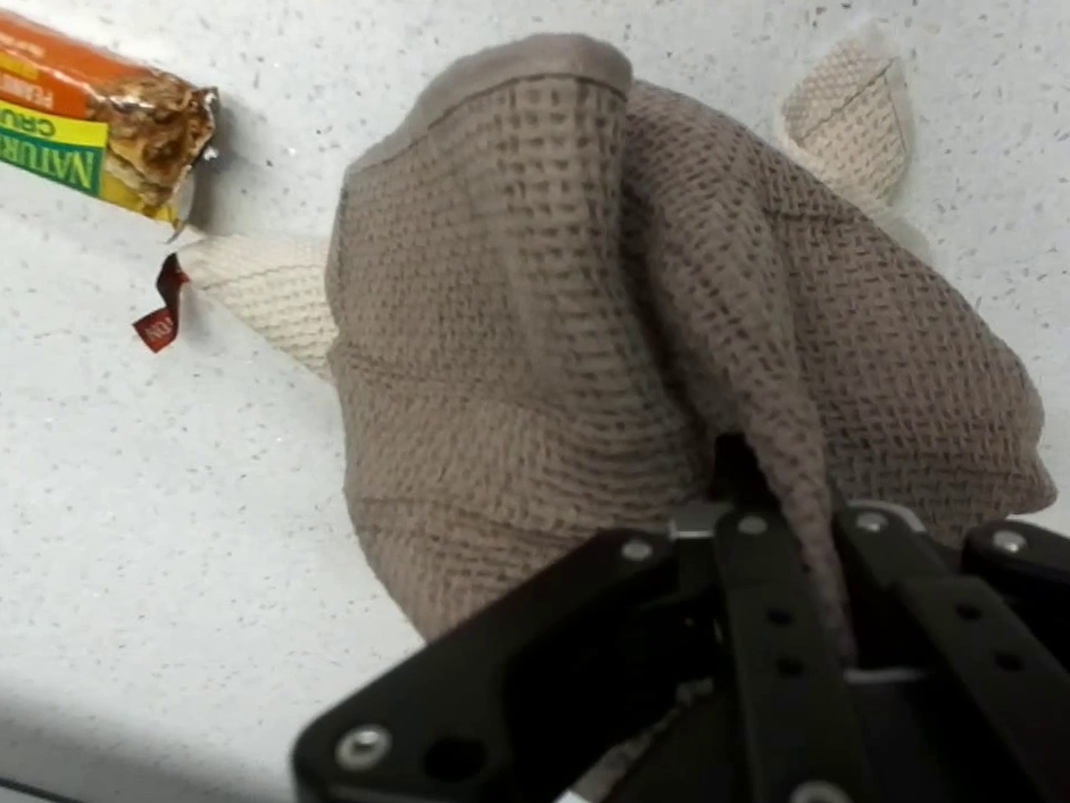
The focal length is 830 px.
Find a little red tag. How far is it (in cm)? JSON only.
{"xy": [167, 316], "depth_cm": 29.3}
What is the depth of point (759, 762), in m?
0.073
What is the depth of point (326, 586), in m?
0.379
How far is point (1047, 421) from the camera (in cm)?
33.9
